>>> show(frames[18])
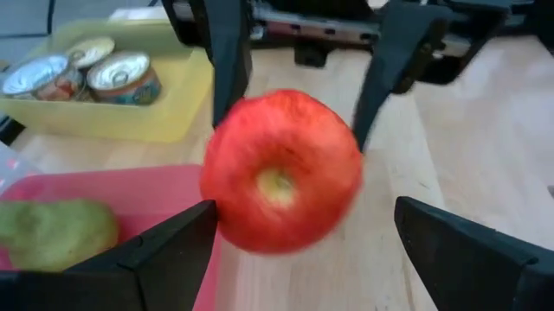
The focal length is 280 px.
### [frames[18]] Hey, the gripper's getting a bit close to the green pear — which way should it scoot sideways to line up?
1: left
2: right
1

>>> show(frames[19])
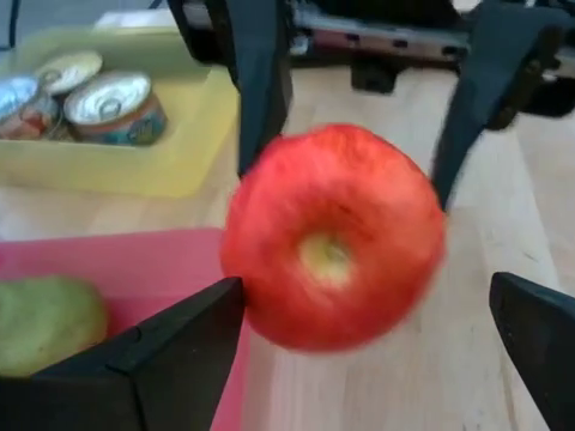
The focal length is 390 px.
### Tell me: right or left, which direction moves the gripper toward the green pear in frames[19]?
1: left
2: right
1

